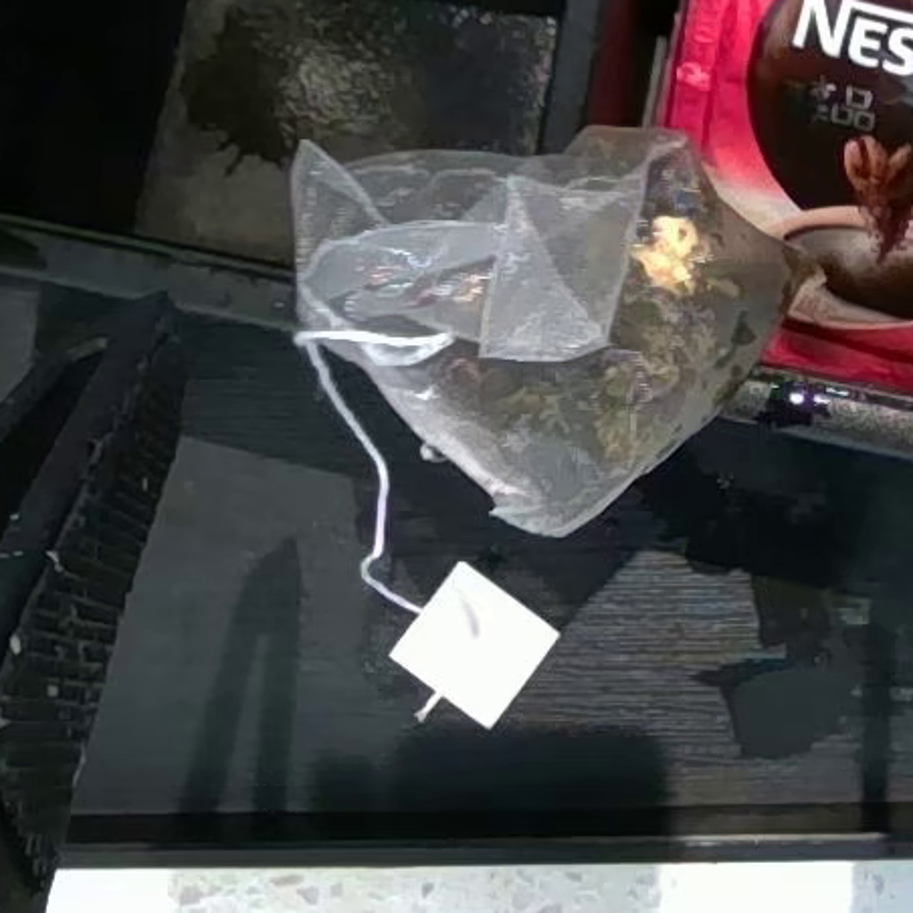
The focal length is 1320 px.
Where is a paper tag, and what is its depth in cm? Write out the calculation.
Position in the image: (479, 643)
Edges: (422, 607), (525, 682)
Apparent span = √((525 - 422)² + (682 - 607)²) = 127 px
Real span ≈ 2.1 cm
Depth = focal length × real span / apparent span = 1320 × 2.1 / 127 = 21.8 cm
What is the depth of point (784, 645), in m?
0.22
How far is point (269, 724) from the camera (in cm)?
22.5
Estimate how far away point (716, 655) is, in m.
0.22
